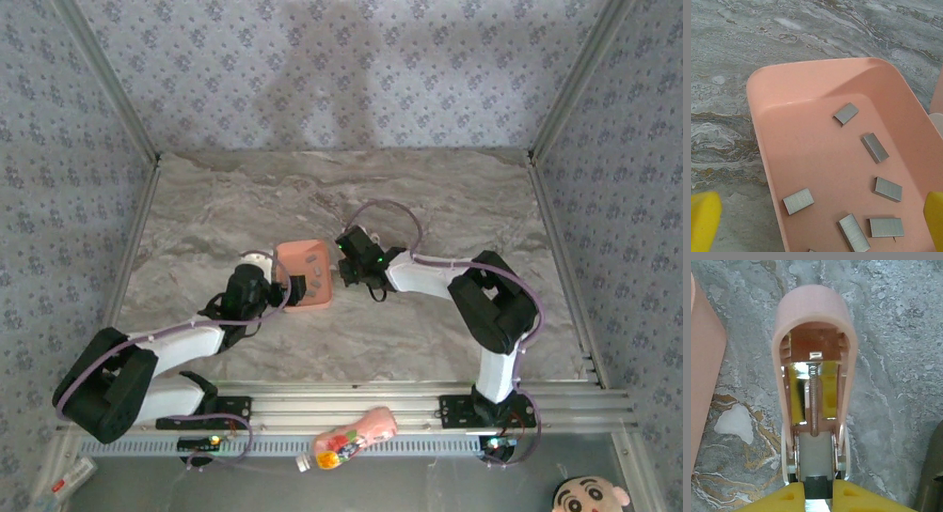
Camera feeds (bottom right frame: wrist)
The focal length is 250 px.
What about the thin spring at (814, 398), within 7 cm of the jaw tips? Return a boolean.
true
